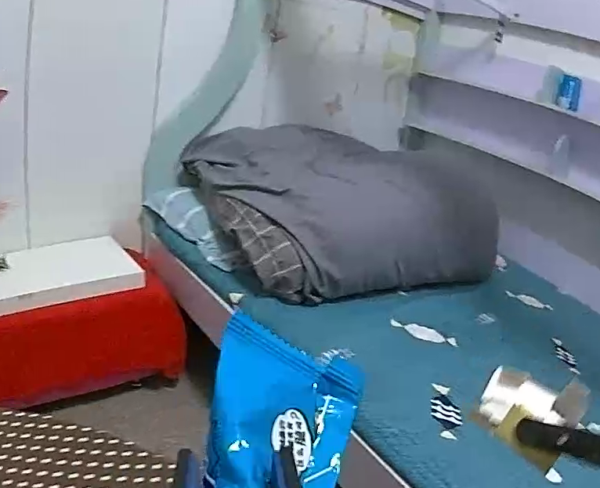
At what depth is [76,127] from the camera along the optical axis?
1.295 m

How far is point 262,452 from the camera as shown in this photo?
119 mm

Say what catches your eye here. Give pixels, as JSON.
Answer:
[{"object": "blue snack wrapper", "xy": [275, 439]}]

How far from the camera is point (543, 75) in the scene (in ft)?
5.016

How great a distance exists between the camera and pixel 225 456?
0.112m

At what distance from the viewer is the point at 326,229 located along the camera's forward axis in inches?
44.45

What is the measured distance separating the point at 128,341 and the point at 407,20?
5.425 feet

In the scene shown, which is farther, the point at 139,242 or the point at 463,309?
the point at 139,242

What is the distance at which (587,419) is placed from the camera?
0.901 metres

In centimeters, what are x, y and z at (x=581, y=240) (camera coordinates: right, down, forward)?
(102.0, -6.2, 153.8)

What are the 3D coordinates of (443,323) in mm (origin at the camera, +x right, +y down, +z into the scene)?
(375, 191, 1201)

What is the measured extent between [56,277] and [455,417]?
103.0 cm

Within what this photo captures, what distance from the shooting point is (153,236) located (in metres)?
1.489

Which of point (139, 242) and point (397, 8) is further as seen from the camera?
point (397, 8)

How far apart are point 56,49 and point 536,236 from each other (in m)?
1.720

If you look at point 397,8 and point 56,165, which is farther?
point 397,8

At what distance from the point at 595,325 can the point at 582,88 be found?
0.801 m

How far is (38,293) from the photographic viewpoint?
1088 millimetres
